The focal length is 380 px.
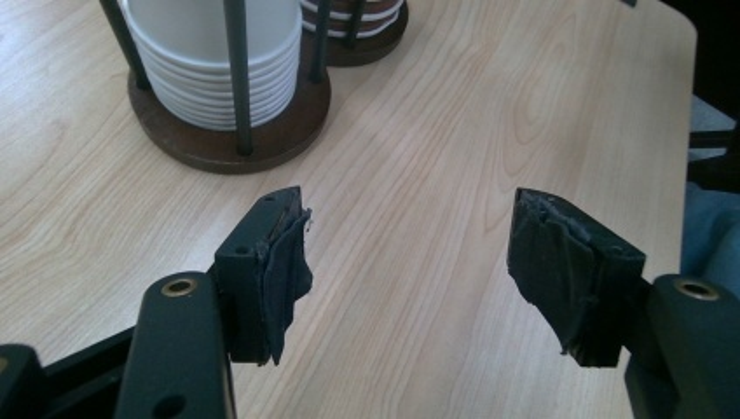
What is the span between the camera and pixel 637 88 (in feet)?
1.03

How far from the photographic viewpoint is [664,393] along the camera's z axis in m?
0.06

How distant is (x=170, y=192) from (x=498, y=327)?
181 mm

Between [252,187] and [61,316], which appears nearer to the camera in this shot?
[61,316]

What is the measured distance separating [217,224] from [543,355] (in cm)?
18.0

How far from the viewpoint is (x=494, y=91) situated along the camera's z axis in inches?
10.74

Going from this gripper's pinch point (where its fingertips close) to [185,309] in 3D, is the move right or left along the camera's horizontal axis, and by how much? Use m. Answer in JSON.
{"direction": "left", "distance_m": 0.041}

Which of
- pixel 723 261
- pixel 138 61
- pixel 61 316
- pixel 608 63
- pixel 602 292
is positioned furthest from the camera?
pixel 608 63

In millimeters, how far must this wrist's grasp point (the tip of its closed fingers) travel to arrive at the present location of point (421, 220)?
104

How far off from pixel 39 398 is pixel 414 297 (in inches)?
6.23

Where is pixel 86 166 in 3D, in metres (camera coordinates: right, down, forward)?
(-0.139, -0.021, 0.184)

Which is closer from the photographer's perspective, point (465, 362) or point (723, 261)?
point (465, 362)

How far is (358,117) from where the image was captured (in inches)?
9.24

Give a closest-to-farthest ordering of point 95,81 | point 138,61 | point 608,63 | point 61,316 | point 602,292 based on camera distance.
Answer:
1. point 602,292
2. point 61,316
3. point 138,61
4. point 95,81
5. point 608,63

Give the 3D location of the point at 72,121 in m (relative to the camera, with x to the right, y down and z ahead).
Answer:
(-0.152, -0.045, 0.192)

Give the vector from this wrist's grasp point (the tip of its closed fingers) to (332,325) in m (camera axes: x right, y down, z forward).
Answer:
(-0.028, 0.053, 0.067)

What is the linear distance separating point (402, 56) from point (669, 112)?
229 millimetres

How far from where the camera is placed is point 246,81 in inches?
5.82

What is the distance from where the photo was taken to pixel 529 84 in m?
0.28

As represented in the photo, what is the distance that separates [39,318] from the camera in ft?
0.51

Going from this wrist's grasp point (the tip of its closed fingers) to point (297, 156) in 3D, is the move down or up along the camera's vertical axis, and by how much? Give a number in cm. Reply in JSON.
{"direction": "up", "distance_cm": 3.2}

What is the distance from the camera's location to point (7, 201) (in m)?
0.17

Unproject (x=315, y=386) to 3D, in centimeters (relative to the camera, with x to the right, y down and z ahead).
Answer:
(-2.4, 7.8, 16.7)

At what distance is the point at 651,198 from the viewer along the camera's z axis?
263mm

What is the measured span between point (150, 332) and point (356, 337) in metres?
0.13

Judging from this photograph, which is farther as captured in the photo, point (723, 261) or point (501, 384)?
point (723, 261)
